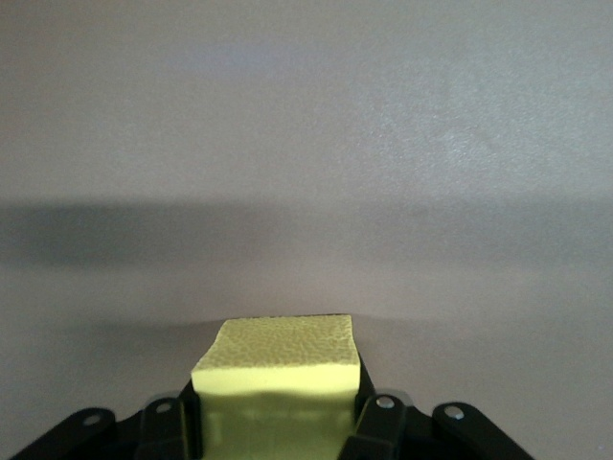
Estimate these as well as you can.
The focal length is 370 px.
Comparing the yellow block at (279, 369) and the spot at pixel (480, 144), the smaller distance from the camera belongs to the yellow block at (279, 369).
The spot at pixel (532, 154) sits 16.8 centimetres from the camera.
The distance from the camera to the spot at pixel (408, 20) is 16.0 centimetres.
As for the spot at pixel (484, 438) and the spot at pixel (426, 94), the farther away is the spot at pixel (426, 94).
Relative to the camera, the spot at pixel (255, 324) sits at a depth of 16.9 centimetres.
